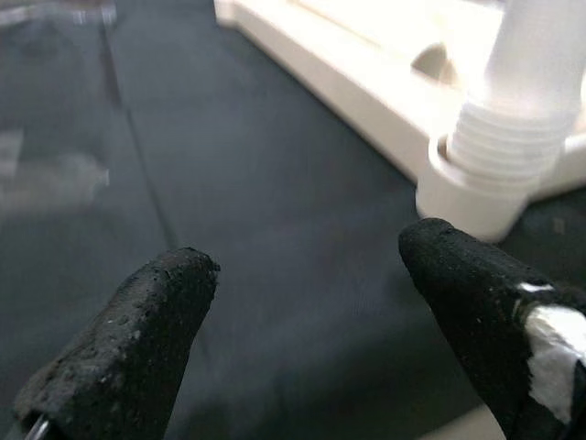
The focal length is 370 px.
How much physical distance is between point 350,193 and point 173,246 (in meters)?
0.101

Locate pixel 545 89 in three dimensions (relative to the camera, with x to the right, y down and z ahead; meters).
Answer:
(0.101, -0.053, 0.152)

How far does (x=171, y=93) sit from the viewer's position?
0.312 m

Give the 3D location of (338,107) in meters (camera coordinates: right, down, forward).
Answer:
(0.032, -0.088, 0.296)

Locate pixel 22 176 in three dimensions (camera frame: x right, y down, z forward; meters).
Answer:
(-0.161, -0.025, 0.219)

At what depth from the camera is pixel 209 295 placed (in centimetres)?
9.9

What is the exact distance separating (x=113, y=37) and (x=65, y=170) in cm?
26.9

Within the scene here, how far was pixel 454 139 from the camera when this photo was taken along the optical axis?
7.25 inches

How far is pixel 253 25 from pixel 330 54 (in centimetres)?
15.0

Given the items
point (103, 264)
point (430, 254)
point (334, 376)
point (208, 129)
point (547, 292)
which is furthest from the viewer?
point (208, 129)

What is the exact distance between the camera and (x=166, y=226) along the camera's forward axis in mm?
191

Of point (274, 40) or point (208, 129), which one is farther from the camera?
point (274, 40)

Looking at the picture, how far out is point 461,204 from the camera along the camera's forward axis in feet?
0.625

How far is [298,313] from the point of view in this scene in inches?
6.06

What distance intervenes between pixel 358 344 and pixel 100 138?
0.217 meters

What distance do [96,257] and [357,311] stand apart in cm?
12.2

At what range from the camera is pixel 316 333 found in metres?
0.148

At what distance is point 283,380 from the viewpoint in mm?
134

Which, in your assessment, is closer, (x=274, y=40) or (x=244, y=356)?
(x=244, y=356)

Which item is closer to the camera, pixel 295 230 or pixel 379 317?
pixel 379 317

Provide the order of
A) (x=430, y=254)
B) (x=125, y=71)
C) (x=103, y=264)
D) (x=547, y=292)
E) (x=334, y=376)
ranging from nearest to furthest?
(x=547, y=292), (x=430, y=254), (x=334, y=376), (x=103, y=264), (x=125, y=71)

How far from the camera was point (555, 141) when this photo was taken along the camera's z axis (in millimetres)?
165

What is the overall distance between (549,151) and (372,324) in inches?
4.42
